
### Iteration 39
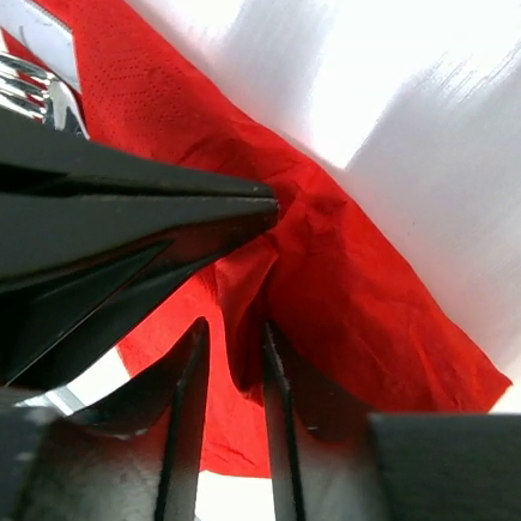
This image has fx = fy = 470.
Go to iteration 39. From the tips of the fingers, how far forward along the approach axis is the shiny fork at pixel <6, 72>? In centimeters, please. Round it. 9 cm

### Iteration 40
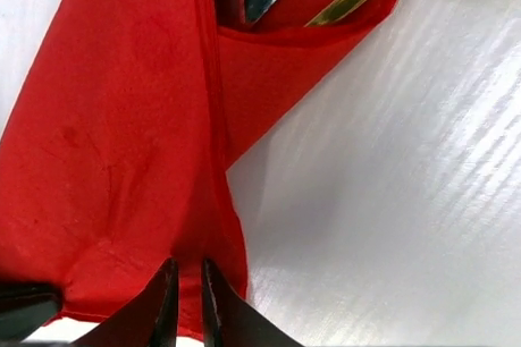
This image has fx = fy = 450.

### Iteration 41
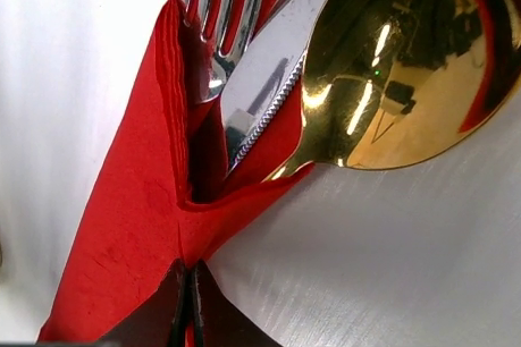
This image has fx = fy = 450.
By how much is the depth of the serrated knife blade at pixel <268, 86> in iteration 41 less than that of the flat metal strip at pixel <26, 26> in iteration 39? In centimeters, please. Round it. 6 cm
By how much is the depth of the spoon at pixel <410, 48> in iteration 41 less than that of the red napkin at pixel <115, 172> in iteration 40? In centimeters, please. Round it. 5 cm
